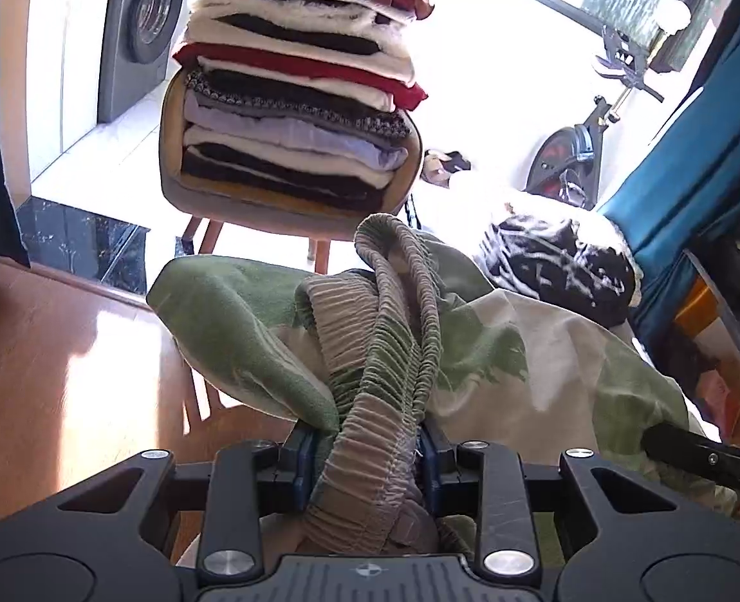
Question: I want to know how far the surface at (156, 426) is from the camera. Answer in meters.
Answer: 0.905 meters.

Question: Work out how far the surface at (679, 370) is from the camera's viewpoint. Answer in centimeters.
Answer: 113.1 centimeters.

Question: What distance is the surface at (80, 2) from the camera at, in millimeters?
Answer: 1197 millimeters.

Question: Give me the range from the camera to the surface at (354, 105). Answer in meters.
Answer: 0.928 meters.

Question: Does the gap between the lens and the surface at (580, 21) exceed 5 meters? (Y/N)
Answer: N.

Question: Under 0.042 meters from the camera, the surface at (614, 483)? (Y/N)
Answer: N.

